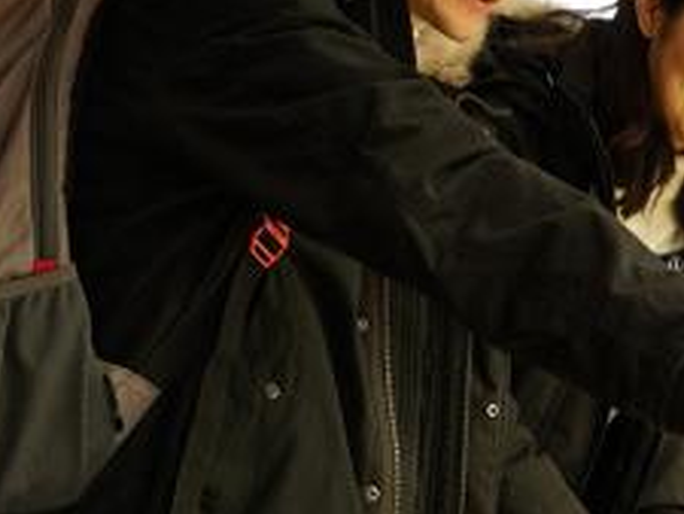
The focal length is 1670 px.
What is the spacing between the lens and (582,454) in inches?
88.4

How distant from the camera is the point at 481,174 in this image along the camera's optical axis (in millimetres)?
1155

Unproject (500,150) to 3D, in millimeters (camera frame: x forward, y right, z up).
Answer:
(1176, 111, 75)

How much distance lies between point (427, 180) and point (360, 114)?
0.24ft

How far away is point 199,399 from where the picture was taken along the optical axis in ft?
4.49

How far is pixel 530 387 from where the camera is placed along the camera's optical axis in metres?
2.17

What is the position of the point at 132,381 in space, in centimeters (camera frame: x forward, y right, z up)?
(137, -16, -10)

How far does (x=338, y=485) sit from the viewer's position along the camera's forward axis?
4.55ft

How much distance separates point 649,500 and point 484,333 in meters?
1.16

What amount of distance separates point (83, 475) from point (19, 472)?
0.05 metres

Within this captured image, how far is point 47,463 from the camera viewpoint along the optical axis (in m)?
1.32

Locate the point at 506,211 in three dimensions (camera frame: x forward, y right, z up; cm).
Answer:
(113, 11, 3)

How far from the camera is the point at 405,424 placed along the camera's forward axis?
150 centimetres

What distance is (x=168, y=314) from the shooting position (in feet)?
4.61

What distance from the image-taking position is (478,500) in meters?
1.68

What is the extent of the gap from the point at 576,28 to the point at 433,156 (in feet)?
4.31
